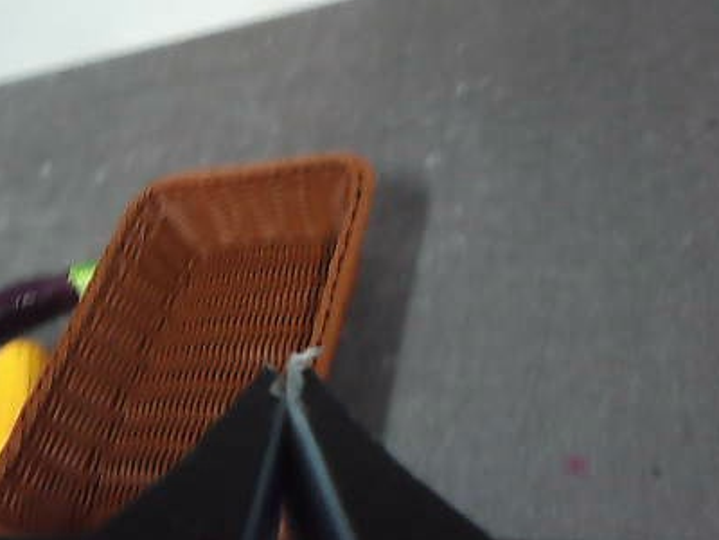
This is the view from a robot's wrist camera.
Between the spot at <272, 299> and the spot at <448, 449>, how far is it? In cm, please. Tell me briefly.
Straight-line distance, the spot at <448, 449> to the spot at <272, 299>: 17.0 centimetres.
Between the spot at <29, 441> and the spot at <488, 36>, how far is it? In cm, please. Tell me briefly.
Straight-line distance, the spot at <488, 36> to the spot at <29, 441>: 47.8 centimetres.
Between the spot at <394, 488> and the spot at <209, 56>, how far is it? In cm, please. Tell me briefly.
Straight-line distance, the spot at <209, 56> to the spot at <394, 488>: 79.7 centimetres.
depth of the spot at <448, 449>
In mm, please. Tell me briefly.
The spot at <448, 449> appears at a camera distance of 452 millimetres.
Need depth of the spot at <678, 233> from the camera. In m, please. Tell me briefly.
Along the camera's viewing axis, the spot at <678, 233> is 0.496 metres out.
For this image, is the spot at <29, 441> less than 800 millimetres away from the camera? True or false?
True
